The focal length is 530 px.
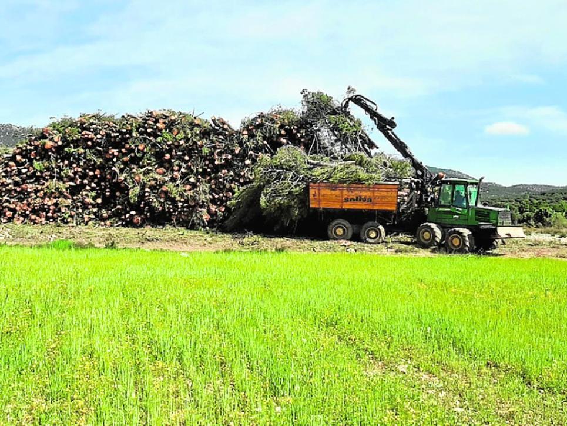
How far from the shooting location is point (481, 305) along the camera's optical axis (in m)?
6.44

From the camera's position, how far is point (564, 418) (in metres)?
3.60

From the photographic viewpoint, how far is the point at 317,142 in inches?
758

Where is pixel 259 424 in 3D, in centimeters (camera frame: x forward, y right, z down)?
(321, -14, 129)

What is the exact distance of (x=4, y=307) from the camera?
5.17 meters

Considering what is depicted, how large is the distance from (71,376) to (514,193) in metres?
58.4

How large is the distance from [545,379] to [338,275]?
173 inches

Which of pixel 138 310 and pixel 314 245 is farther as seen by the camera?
pixel 314 245

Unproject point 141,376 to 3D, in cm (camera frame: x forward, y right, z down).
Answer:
(378, -103, 118)

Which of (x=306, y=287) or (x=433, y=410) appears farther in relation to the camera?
(x=306, y=287)

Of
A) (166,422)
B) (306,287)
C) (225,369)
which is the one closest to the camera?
(166,422)

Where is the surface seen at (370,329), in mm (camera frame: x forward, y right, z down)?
(5197, 849, 1135)

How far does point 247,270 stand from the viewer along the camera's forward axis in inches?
334

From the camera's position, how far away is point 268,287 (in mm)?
6966

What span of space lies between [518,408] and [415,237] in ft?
44.3

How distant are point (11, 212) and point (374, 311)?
15352mm

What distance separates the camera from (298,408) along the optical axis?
3.44 metres

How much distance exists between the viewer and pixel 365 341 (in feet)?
15.9

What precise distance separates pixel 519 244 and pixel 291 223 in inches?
290

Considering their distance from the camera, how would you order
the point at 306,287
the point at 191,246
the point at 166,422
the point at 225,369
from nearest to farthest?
the point at 166,422 → the point at 225,369 → the point at 306,287 → the point at 191,246

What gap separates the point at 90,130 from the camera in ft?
61.0

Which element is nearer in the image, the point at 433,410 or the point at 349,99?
the point at 433,410

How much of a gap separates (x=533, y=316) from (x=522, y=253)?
9.90 m
